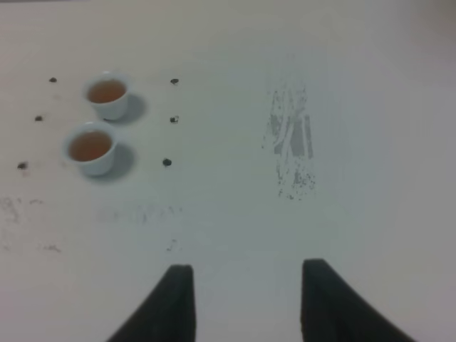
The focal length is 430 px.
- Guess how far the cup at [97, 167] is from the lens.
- The z-distance from the camera to the cup at [97, 167] is 0.451 m.
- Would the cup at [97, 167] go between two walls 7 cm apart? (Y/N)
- Y
